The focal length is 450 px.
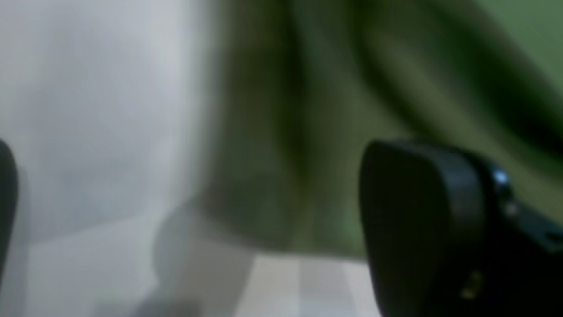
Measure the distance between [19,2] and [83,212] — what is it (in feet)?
0.195

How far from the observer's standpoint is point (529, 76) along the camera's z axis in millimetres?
198

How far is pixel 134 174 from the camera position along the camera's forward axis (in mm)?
128

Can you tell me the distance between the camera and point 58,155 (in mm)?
119

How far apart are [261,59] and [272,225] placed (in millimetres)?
54

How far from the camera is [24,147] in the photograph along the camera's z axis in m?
0.115

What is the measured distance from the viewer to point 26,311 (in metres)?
0.117

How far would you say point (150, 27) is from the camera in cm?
12.9

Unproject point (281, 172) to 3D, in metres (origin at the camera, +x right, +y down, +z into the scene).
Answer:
(-0.001, 0.005, 0.154)

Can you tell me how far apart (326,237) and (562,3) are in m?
0.137

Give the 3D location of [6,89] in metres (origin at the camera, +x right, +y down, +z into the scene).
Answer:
(-0.074, -0.019, 0.113)

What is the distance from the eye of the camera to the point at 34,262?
117 mm

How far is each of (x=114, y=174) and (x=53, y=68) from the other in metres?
0.034

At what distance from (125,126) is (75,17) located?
0.033 meters

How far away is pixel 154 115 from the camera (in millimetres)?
131

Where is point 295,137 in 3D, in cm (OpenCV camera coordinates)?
(0.4, -0.7, 15.5)

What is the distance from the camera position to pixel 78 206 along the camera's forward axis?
0.122 meters

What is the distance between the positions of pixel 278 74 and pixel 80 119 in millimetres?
66
